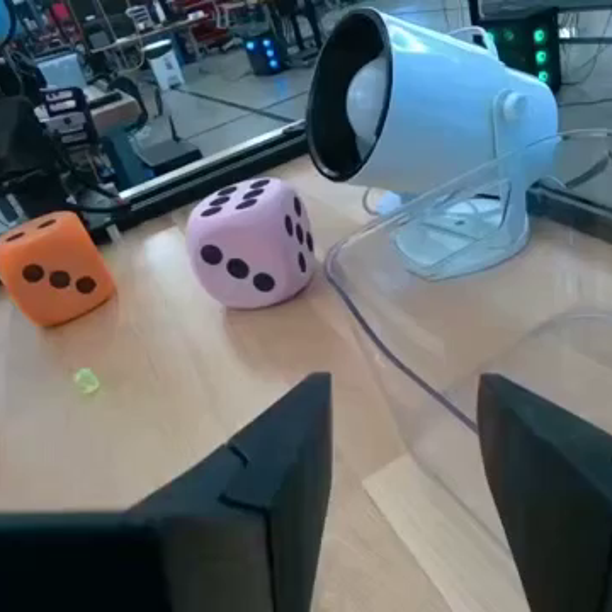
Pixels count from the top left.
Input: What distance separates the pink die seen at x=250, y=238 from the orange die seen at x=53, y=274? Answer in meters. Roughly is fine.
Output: 0.21
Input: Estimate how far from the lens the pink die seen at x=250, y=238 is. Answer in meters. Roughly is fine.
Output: 0.40
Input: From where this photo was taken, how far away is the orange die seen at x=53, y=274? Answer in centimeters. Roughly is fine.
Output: 48
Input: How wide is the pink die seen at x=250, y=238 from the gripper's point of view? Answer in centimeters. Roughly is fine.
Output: 10
